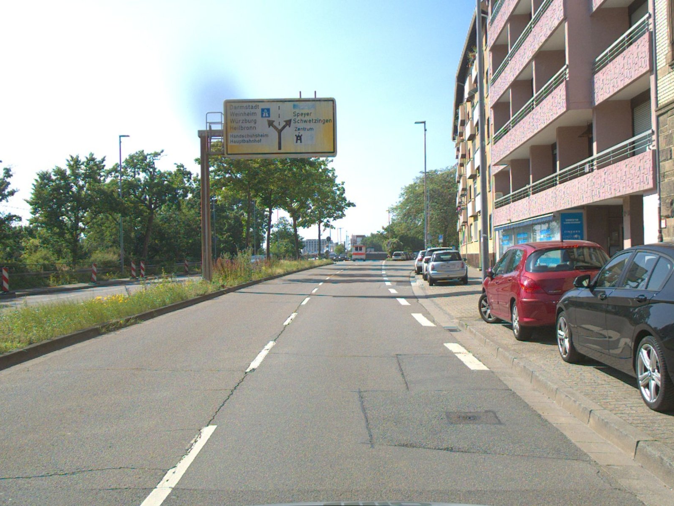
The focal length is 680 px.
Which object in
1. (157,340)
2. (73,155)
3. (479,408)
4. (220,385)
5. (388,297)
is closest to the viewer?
(479,408)

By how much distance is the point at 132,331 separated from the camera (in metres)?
13.5

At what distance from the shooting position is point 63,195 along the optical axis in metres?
44.8

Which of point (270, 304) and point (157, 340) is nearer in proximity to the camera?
point (157, 340)

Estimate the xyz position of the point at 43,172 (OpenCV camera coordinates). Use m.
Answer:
(-19.53, -5.08, 45.30)

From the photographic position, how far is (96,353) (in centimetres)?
1064

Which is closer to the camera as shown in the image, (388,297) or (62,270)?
(388,297)

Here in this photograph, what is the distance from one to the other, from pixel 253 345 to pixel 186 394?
3927 millimetres

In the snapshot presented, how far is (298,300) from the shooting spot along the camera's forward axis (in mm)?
22479

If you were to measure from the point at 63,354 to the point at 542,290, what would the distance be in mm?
7402

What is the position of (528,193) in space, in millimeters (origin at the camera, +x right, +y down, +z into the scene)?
(9651, -2836, 34221)

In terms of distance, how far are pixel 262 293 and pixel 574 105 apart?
42.1ft

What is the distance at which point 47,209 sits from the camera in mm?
44444

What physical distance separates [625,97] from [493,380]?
15.4m

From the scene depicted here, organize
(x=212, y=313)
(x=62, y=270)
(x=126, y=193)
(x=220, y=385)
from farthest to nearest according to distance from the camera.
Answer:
(x=126, y=193), (x=62, y=270), (x=212, y=313), (x=220, y=385)

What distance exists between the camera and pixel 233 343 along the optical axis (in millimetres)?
11731

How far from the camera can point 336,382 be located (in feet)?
27.0

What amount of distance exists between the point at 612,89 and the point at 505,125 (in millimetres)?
14836

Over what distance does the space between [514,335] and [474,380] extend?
3544 millimetres

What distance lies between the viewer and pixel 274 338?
12.5 metres

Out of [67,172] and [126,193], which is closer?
[67,172]

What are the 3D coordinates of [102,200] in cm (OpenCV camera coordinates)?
(-1603, -342, 4654)

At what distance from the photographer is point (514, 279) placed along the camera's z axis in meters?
11.1
